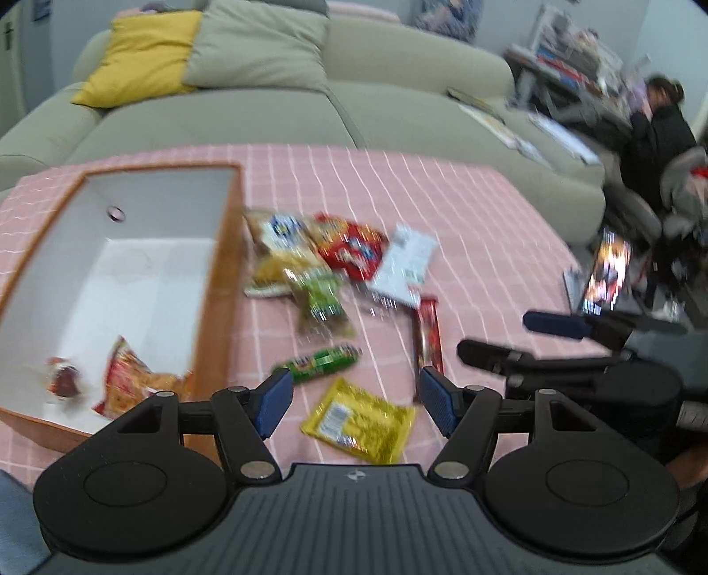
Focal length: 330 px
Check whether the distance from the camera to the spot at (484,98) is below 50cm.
No.

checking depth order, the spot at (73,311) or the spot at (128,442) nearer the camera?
Closer: the spot at (128,442)

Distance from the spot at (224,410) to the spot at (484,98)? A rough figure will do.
Straight line: 160cm.

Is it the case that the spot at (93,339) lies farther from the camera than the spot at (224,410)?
Yes.

